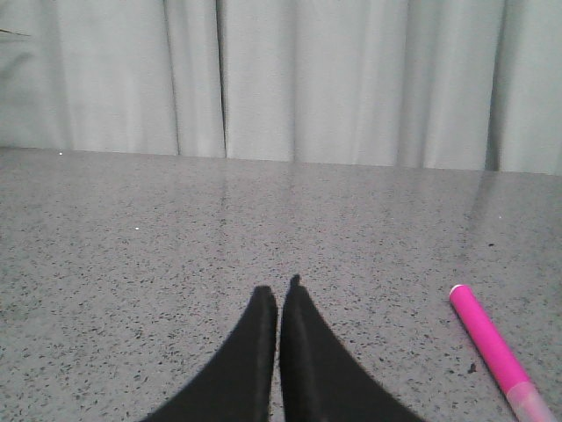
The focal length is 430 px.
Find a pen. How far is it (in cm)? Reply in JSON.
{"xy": [529, 408], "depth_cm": 21.1}
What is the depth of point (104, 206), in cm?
46.0
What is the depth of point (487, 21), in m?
0.607
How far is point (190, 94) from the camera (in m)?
0.642
